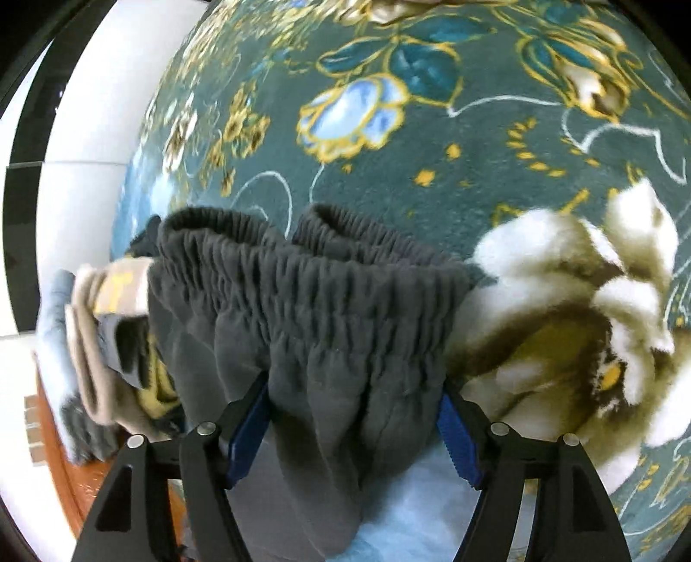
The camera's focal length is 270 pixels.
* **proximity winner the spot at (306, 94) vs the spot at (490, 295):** spot at (490, 295)
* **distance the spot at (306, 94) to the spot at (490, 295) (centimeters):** 18.5
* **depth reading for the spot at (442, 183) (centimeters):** 10.9
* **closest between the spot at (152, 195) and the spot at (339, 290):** spot at (339, 290)
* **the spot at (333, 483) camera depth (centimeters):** 10.9
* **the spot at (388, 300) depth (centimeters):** 8.7
